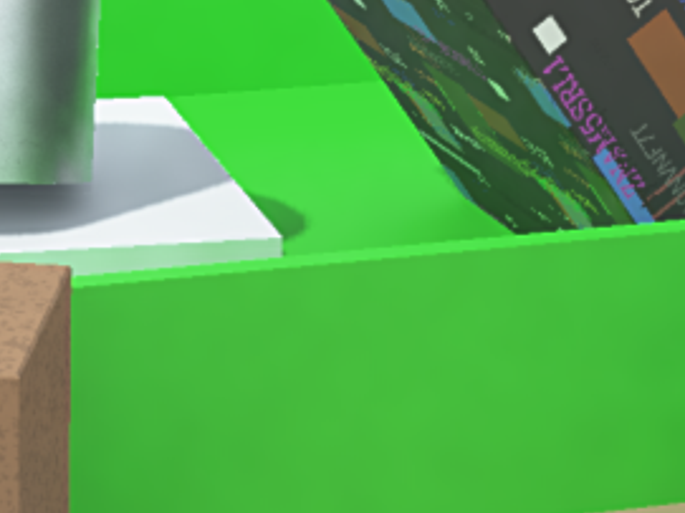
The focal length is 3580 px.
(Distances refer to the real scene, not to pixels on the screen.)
distance from point (428, 483) to point (324, 241) is roughly 0.229 m
The camera's distance to point (82, 11) comes out to 1.053 m.
The camera depth at point (428, 483) is 0.911 m.
